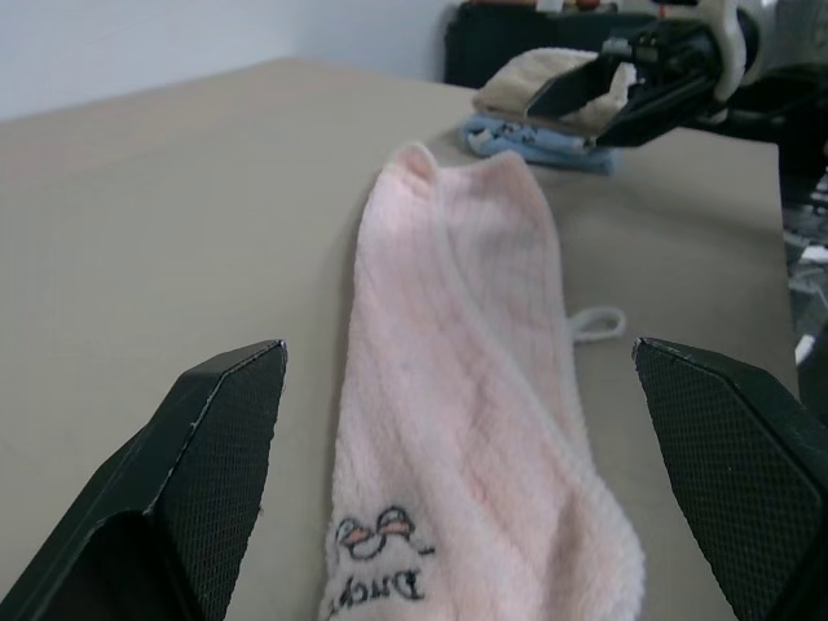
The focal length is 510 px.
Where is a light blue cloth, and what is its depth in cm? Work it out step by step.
Position in the image: (487, 136)
Endpoints: (461, 130), (615, 164)
Size in pixels = √((615 - 461)² + (164 - 130)²) = 158 px
True size ≈ 16.7 cm
Depth = focal length · true size / size in pixels = 510 · 16.7 / 158 = 53.9 cm
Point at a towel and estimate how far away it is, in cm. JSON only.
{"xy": [475, 511], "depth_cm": 20.0}
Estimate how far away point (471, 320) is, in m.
0.289
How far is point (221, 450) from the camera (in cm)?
7.1
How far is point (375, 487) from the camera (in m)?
0.204
